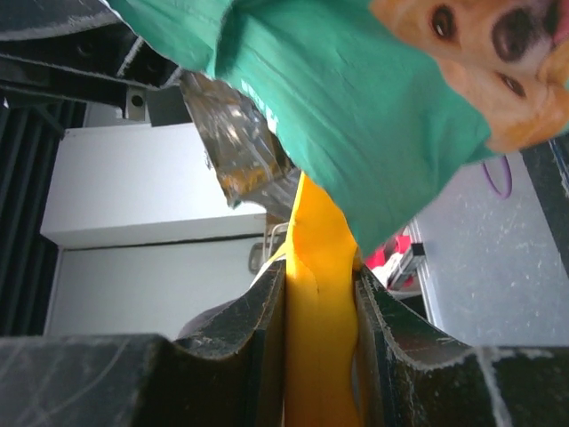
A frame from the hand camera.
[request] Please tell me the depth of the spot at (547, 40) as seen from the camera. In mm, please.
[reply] 119 mm.
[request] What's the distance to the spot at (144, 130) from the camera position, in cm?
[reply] 304.8 cm.
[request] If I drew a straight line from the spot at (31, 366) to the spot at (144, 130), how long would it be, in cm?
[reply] 324.9 cm.
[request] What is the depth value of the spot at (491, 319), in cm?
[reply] 51.8 cm.
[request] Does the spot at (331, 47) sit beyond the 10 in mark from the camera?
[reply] No.
